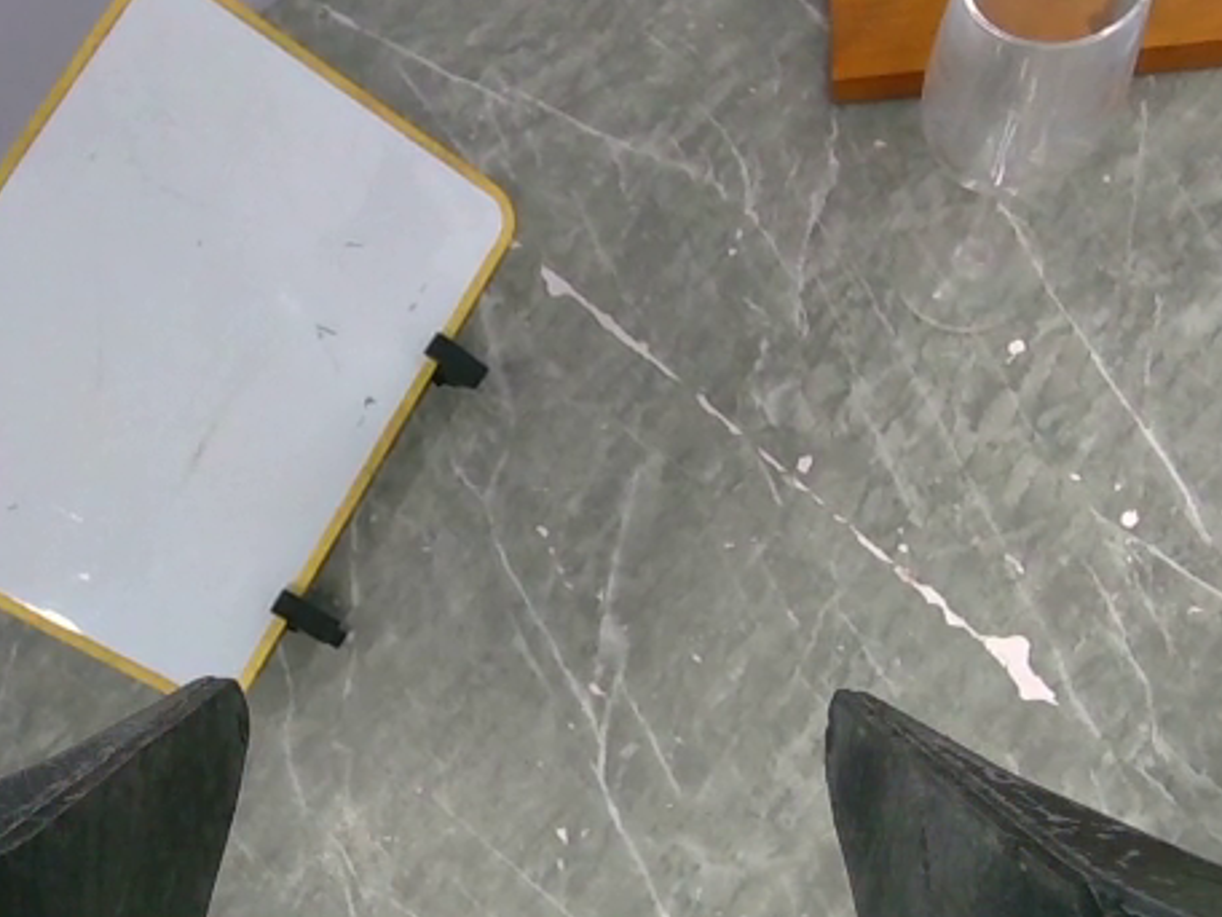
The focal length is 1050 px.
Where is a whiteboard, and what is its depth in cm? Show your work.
Position in the image: (124, 416)
Endpoints: (3, 604), (348, 86)
Size in pixels = sqrt((348 - 3)^2 + (604 - 86)^2) = 622 px
Real size: about 29.5 cm
Distance = focal length * real size / size in pixels = 1050 * 29.5 / 622 = 49.8 cm
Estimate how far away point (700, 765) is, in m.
0.469
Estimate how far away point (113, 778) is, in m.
0.106
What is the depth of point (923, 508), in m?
0.477
